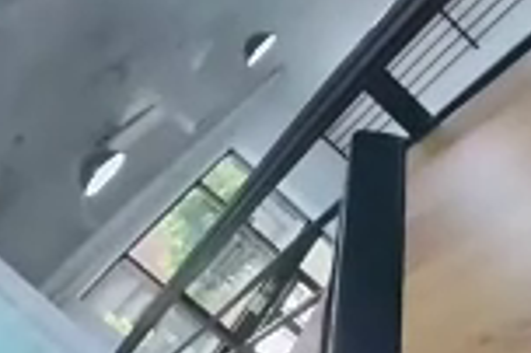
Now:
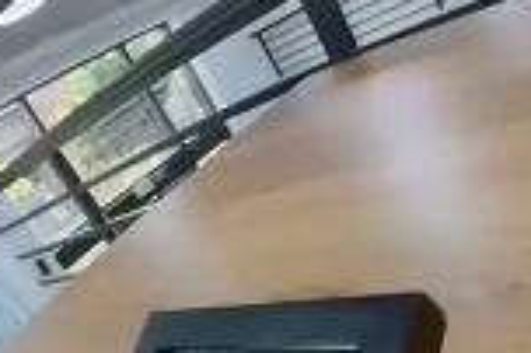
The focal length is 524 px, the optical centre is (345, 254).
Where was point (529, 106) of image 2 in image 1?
out of view
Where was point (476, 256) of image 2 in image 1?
out of view
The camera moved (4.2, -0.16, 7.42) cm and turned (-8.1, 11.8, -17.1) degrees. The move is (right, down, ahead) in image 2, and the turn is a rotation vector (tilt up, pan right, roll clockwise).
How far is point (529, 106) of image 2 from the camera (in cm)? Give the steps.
Same point in image 1: out of view, so can't triangulate
Depth by eye ≈ 34.6 cm
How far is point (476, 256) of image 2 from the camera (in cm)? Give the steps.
Same point in image 1: out of view, so can't triangulate
Depth by eye ≈ 23.3 cm
